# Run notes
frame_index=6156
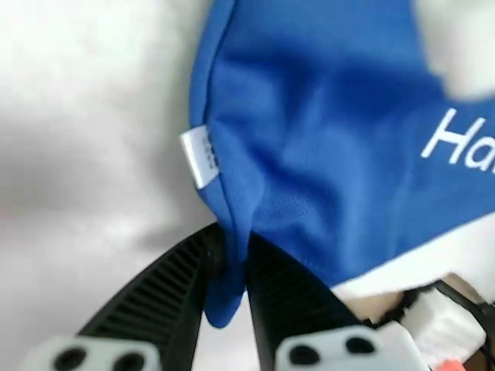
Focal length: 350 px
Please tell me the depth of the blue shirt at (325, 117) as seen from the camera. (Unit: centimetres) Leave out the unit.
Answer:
11.7
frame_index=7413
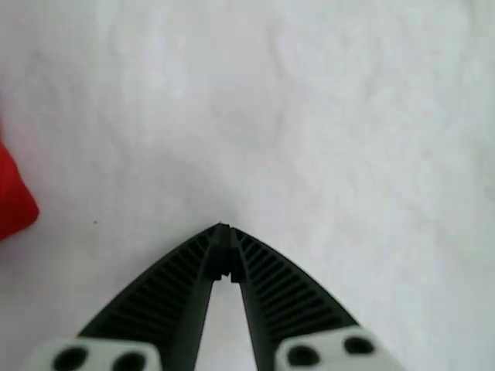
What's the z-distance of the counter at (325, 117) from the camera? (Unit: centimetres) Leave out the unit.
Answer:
11.9
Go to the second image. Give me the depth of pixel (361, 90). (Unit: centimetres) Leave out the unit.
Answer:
11.7
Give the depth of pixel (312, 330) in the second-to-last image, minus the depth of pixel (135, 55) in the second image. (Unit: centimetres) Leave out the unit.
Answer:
-3.9
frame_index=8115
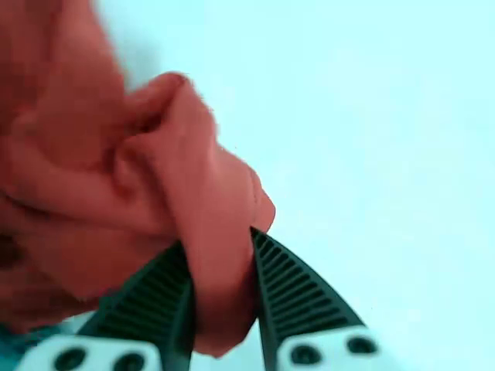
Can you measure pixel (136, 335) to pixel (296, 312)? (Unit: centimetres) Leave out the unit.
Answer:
3.8
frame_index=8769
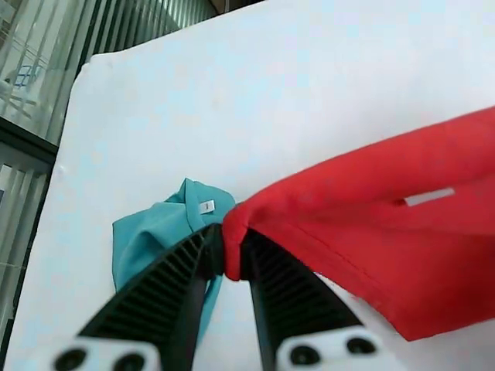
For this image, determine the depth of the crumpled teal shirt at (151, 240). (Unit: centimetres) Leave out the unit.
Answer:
34.6
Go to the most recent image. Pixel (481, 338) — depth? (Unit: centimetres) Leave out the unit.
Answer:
26.2
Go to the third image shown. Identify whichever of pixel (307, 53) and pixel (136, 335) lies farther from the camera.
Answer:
pixel (307, 53)
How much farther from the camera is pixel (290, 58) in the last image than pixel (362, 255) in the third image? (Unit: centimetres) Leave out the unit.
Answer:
25.3
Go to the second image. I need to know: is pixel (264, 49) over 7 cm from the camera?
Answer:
yep
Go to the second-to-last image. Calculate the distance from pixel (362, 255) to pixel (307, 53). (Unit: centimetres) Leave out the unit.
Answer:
11.8
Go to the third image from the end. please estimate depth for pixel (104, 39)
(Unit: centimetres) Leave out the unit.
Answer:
12.2
